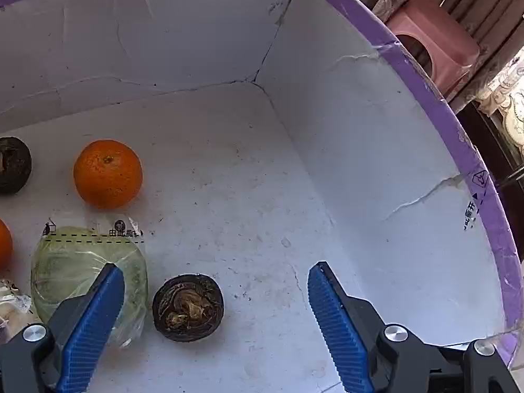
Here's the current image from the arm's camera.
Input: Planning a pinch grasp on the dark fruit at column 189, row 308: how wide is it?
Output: About 3.8 cm, judging by the image.
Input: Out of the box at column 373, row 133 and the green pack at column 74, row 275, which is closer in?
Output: The green pack is closest.
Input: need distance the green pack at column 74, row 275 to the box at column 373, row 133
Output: The distance is about 17.7 cm.
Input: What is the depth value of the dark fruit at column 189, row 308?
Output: 15.5 cm from the camera.
